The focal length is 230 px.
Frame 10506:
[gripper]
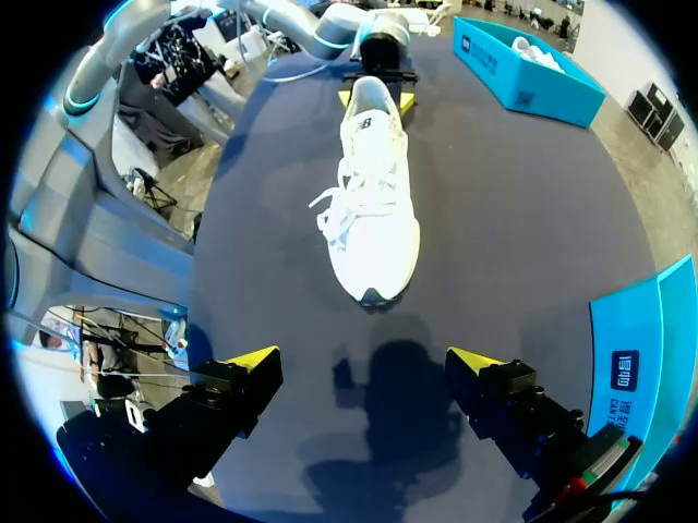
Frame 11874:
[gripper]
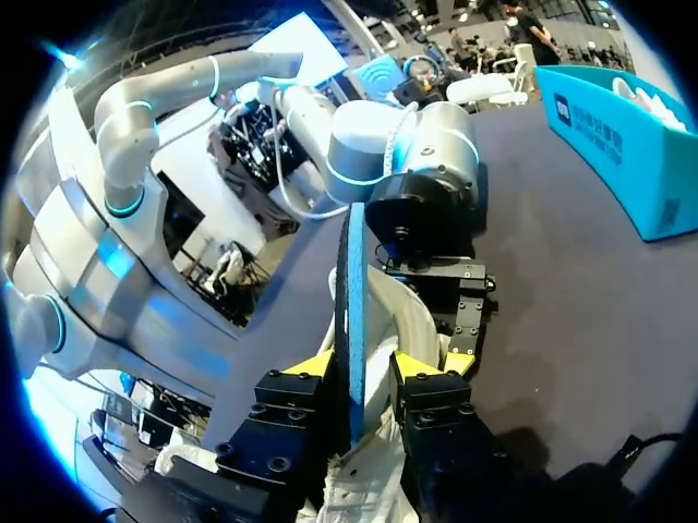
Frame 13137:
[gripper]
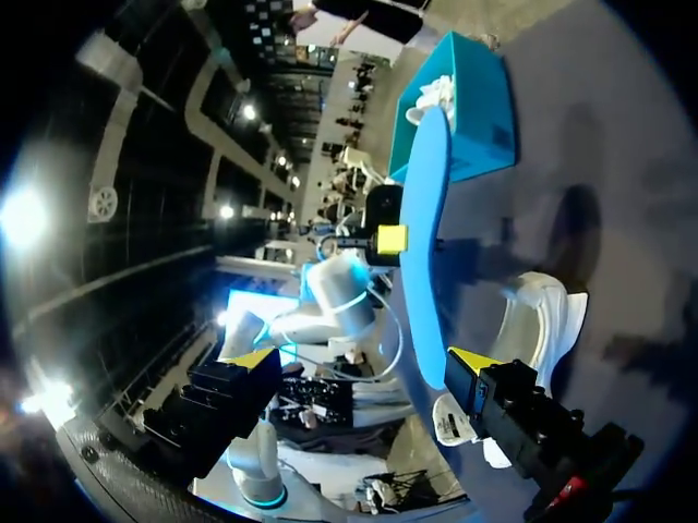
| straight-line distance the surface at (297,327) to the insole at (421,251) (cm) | 44.6 |
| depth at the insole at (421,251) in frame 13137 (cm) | 17.0 |
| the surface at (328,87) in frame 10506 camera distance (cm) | 42.4 |
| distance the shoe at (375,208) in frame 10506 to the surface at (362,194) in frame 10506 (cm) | 2.0 |
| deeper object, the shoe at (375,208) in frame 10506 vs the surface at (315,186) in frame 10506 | surface at (315,186) in frame 10506 |
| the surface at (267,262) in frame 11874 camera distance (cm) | 265.8 |
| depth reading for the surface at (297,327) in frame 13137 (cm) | 53.2 |
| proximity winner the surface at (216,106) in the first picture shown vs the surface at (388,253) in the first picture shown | surface at (388,253) in the first picture shown |
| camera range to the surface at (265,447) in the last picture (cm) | 30.4 |
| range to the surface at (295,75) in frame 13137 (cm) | 501.8 |
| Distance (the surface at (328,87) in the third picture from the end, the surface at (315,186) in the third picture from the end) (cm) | 32.6 |
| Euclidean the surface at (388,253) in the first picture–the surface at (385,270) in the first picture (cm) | 1.7 |
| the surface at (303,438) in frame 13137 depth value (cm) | 227.5 |
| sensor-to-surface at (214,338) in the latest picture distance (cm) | 525.5 |
